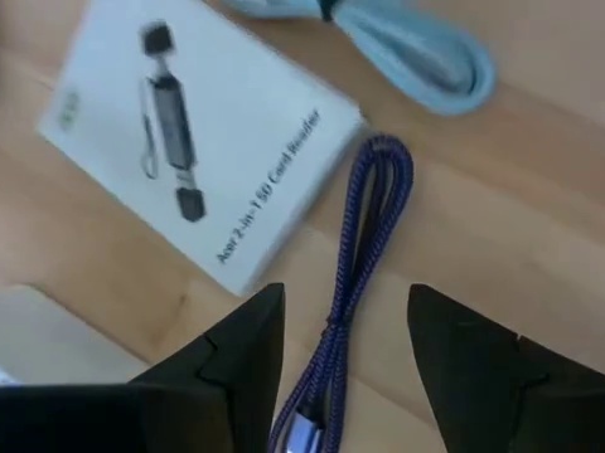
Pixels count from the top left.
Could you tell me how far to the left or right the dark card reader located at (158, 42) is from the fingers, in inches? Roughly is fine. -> Left 3 inches.
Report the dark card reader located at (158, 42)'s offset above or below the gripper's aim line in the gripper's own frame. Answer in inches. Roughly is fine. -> Up 3 inches.
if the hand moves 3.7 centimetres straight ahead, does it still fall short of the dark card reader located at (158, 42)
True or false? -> True.
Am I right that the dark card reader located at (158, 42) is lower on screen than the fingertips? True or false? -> False.
